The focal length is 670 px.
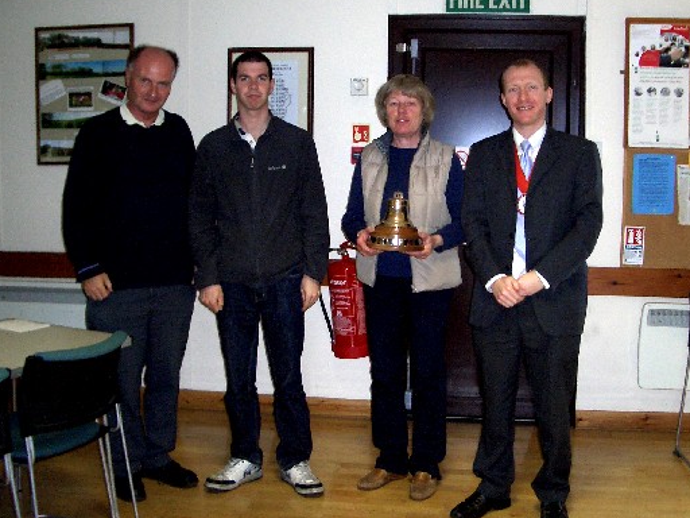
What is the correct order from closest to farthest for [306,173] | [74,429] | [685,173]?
[74,429] → [306,173] → [685,173]

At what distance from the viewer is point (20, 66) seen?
4286 millimetres

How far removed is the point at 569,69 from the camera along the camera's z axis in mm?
3799

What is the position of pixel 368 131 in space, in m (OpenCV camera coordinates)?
(0.14, -0.75, 3.95)

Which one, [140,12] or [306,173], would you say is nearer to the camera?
[306,173]

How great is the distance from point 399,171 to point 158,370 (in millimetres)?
1351

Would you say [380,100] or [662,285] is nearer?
[380,100]

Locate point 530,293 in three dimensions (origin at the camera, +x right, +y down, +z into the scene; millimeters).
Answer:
(674, 125, 2403)

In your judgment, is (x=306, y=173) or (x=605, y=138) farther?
(x=605, y=138)

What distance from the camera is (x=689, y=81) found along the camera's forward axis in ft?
12.1

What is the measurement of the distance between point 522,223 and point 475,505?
3.74 ft

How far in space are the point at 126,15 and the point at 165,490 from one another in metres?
2.79

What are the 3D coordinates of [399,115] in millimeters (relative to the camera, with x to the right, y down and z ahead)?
(227, -593, 2772)

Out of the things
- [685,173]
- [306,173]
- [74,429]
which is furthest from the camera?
[685,173]

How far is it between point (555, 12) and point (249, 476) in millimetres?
2958

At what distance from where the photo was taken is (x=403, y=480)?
303cm

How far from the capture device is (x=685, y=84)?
3.68 meters

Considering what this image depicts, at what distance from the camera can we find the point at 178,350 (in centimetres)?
298

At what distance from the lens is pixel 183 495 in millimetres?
2918

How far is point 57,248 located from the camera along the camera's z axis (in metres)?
4.35

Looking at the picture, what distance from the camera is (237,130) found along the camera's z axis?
289cm

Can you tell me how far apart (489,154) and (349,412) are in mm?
2014

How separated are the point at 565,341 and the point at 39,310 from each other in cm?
329
